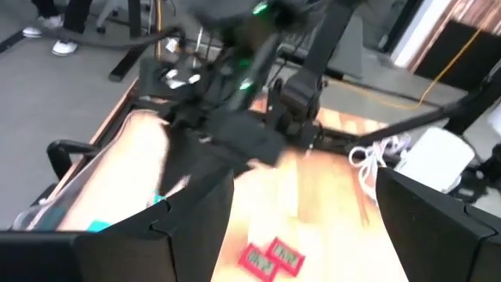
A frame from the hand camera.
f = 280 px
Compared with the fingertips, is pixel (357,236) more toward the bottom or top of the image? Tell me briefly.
Pixel (357,236) is closer to the bottom edge than the fingertips.
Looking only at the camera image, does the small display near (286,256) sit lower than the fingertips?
Yes.
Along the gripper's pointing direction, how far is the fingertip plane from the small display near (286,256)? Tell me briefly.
The approach depth from the fingertips to the small display near (286,256) is about 27.6 centimeters.
